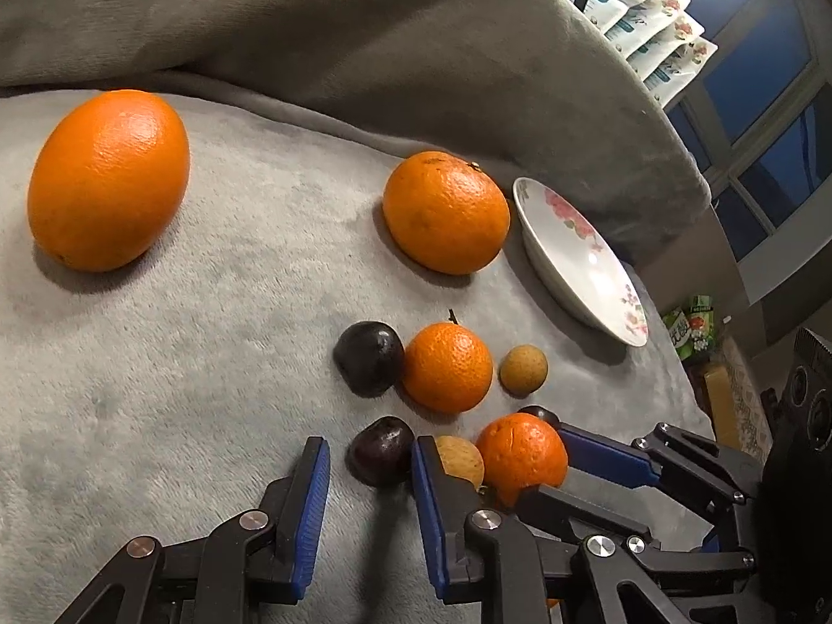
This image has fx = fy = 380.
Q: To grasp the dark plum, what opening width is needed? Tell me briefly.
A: Roughly 1.0 inches.
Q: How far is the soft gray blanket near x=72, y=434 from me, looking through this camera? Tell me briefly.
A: Roughly 3.4 inches from the viewpoint.
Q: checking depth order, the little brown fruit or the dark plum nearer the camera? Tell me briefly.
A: The dark plum is closest.
